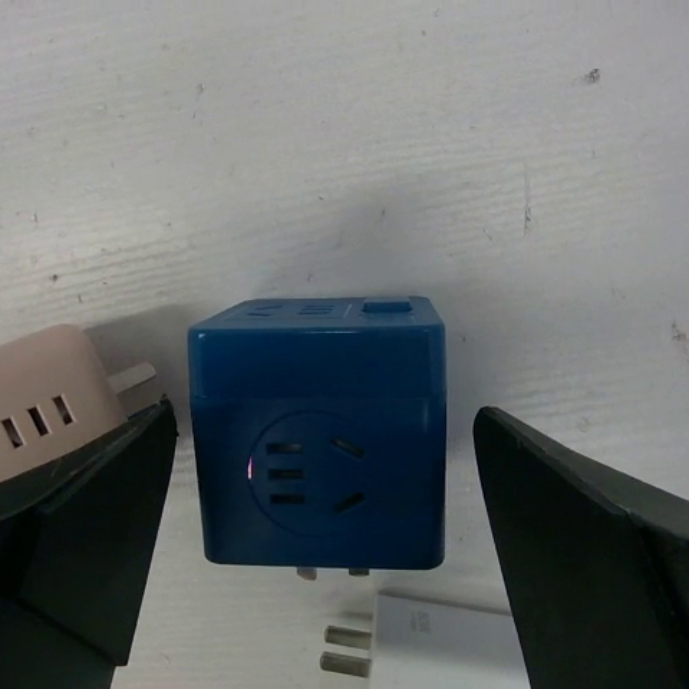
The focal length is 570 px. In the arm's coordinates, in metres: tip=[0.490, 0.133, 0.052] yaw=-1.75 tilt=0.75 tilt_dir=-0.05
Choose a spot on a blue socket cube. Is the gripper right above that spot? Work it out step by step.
Blue socket cube: pixel (319, 394)
Spot straight below the gripper: (323, 421)
Gap right in the image ~ 0.002 m
Gap up in the image ~ 0.012 m
Image right, in the arm's axes = (cos(yaw), sin(yaw)) = (cos(-1.75), sin(-1.75)) = (-0.178, -0.984)
Image up, in the arm's axes = (-sin(yaw), cos(yaw)) = (0.984, -0.178)
Move = gap right * image right + gap up * image up = 0.002 * (-0.178, -0.984) + 0.012 * (0.984, -0.178) = (0.011, -0.004) m
Target = tip + move = (0.490, 0.133) + (0.011, -0.004) = (0.501, 0.129) m
Distance to move = sqrt(0.011**2 + (-0.004)**2) = 0.012 m
Lined up (within 0.02 m)? 0.012 < 0.02, so yes
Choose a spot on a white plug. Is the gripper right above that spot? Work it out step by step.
White plug: pixel (424, 645)
Spot straight below the gripper: (323, 421)
Gap right in the image ~ 0.029 m
Gap up in the image ~ -0.075 m
Image right, in the arm's axes = (cos(yaw), sin(yaw)) = (cos(-1.75), sin(-1.75)) = (-0.178, -0.984)
Image up, in the arm's axes = (-sin(yaw), cos(yaw)) = (0.984, -0.178)
Move = gap right * image right + gap up * image up = 0.029 * (-0.178, -0.984) + (-0.075) * (0.984, -0.178) = (-0.079, -0.015) m
Target = tip + move = (0.490, 0.133) + (-0.079, -0.015) = (0.411, 0.118) m
Distance to move = sqrt((-0.079)**2 + (-0.015)**2) = 0.080 m
Lined up (within 0.02 m)? 0.080 >= 0.02, so no
